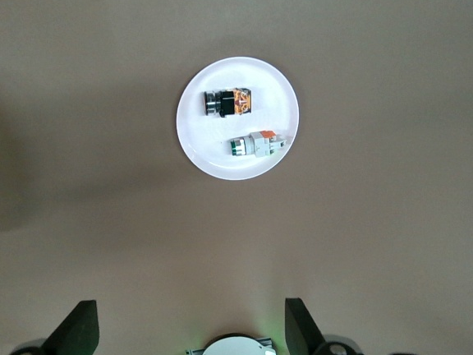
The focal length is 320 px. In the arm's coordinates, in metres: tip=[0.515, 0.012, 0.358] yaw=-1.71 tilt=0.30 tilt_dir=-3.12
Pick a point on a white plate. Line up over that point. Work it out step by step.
White plate: at (205, 135)
Going straight down, the gripper lands at: (190, 136)
Offset right in the image ≈ 0.023 m
Offset up in the image ≈ 0.000 m
Image right, in the arm's axes = (cos(yaw), sin(yaw)) = (cos(-1.71), sin(-1.71)) = (-0.139, -0.990)
Image up, in the arm's axes = (-sin(yaw), cos(yaw)) = (0.990, -0.139)
Move = offset right · image right + offset up · image up = 0.023 · (-0.139, -0.990) + 0.000 · (0.990, -0.139) = (-0.003, -0.023) m
New position = tip + move = (0.515, 0.012) + (-0.003, -0.023) = (0.512, -0.011) m
Distance to move = √((-0.003)² + (-0.023)²) = 0.023 m
Lined up already (within 0.02 m)? 0.023 ≥ 0.02, so no
